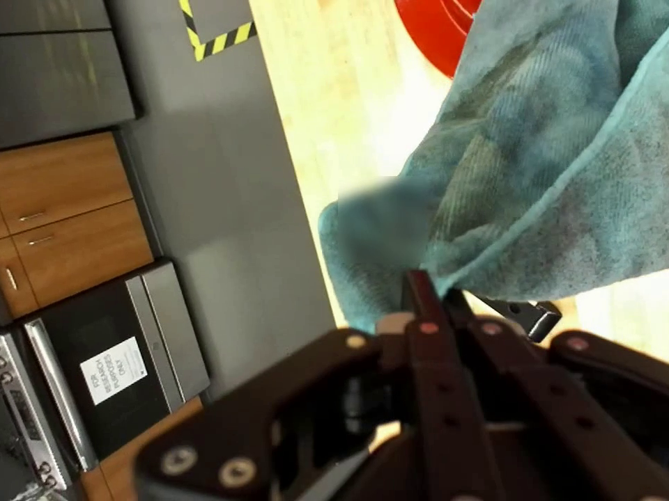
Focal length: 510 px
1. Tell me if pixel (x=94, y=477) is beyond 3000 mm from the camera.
No.
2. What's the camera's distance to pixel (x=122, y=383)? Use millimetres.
Approx. 2407 mm.
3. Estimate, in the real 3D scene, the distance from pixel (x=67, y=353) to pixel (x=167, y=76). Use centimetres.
Approx. 128.8 cm.
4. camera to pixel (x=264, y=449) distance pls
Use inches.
Approx. 3.4 in.
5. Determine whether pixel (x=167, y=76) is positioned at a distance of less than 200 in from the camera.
Yes.
